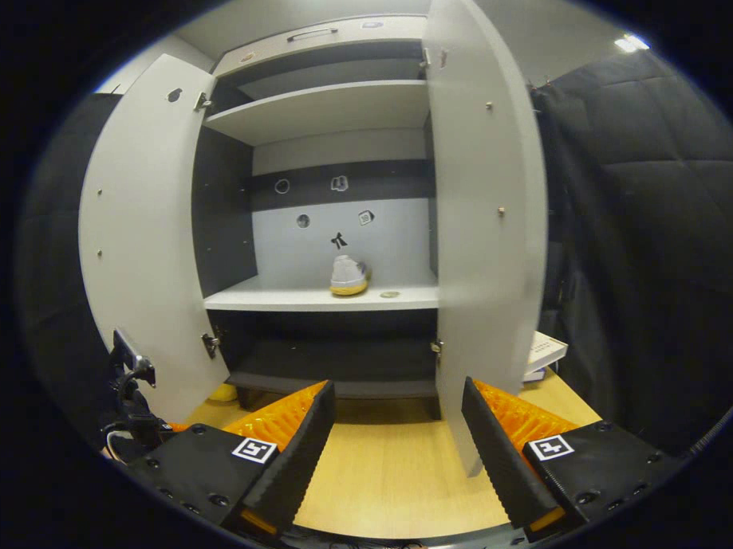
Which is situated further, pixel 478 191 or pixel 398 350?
pixel 398 350

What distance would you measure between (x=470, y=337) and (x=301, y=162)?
64.3cm

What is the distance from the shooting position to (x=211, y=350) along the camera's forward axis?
44.7 cm

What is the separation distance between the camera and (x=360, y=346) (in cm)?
61.1

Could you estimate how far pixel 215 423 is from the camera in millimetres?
447

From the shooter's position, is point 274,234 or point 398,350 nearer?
point 398,350

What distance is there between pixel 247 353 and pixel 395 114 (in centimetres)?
74.2

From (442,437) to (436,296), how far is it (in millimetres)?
346

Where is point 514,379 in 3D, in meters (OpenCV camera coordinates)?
(0.102, 0.085, 0.142)

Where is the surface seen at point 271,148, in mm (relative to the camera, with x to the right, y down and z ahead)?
(-287, -410, 615)

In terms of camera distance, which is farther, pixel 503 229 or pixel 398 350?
pixel 398 350

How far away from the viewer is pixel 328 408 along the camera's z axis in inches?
5.07

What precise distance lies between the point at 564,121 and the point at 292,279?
118.7cm

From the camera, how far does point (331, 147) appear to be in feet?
1.979

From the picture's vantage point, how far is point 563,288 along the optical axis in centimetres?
80.0

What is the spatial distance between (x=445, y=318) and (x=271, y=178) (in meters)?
0.615

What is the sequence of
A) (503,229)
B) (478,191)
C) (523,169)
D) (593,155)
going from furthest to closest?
(593,155), (478,191), (503,229), (523,169)

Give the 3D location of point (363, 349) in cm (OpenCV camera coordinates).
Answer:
(-1.1, 20.7, 59.5)

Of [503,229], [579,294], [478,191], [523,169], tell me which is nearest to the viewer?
[523,169]

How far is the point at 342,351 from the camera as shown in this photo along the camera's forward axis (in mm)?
587

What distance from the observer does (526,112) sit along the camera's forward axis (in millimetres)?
97

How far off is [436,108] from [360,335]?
2.035ft

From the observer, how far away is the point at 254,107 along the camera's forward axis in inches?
13.95
